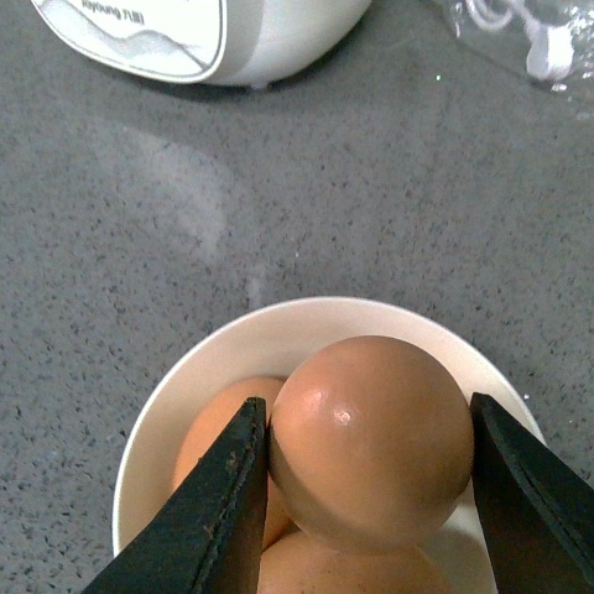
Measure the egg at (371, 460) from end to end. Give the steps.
Actual size ≈ 3.9 cm
Edge pixels: (371, 337), (371, 552)
Size in pixels = 552 - 337 = 215 px
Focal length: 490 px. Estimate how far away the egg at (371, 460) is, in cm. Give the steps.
Distance from the camera = focal length × actual size / size in pixels = 490 × 3.9 / 215 = 8.9 cm
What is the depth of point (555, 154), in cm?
29.1
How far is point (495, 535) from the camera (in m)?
0.08
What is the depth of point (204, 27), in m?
0.26
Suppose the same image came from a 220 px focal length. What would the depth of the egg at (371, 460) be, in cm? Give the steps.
Distance from the camera = focal length × actual size / size in pixels = 220 × 3.9 / 215 = 4.0 cm
